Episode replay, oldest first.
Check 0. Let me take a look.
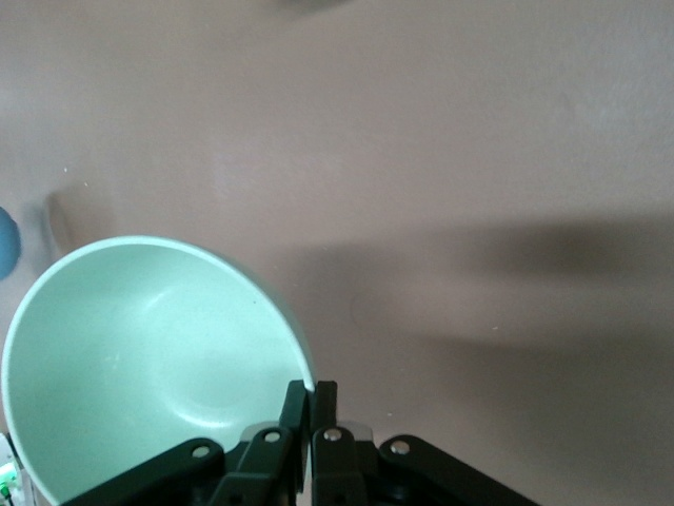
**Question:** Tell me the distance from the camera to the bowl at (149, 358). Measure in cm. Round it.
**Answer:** 20

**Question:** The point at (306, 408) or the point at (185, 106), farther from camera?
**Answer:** point at (185, 106)

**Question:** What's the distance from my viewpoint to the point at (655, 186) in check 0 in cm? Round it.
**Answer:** 18

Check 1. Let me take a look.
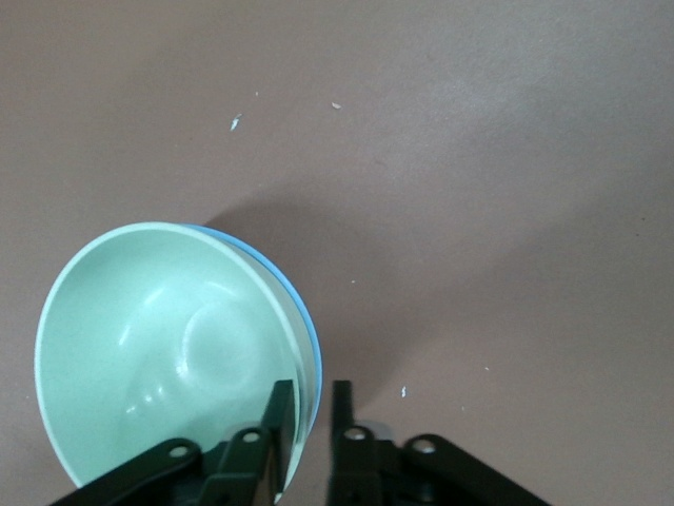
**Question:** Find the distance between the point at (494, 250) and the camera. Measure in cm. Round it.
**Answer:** 23

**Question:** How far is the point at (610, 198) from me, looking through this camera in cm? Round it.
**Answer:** 22

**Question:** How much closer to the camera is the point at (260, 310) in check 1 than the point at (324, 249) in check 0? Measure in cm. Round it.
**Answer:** 8

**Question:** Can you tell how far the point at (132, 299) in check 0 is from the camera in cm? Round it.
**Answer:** 19

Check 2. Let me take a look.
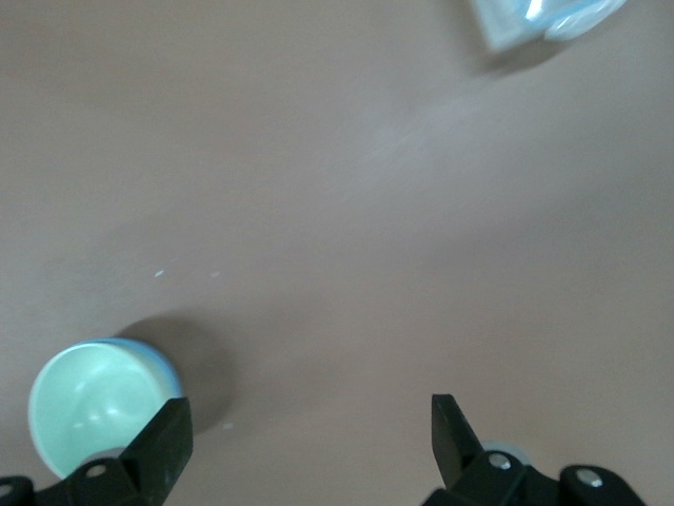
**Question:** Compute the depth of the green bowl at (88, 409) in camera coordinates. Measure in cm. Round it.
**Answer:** 41

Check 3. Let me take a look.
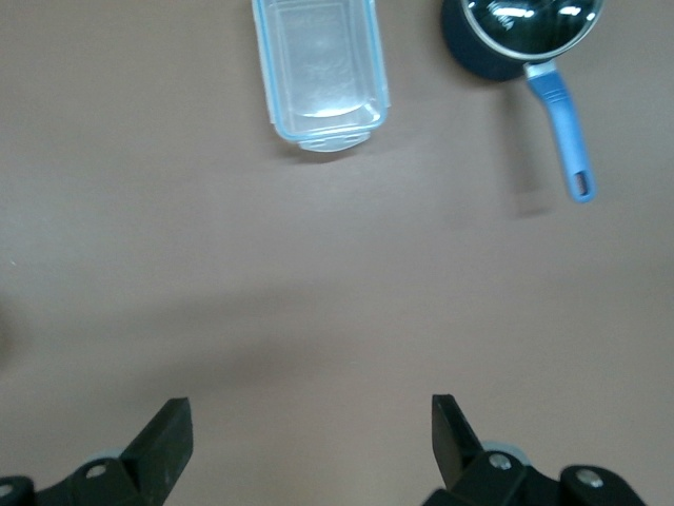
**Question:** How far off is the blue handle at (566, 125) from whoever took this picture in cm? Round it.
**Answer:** 47

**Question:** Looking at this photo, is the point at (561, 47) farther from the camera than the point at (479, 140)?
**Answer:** No.

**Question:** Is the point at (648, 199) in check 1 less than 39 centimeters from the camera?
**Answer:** Yes.

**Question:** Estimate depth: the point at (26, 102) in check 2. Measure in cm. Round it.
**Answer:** 40

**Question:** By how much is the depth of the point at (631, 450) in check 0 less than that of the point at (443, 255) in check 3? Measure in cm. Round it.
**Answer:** 36

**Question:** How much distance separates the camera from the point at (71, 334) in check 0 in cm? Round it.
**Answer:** 17

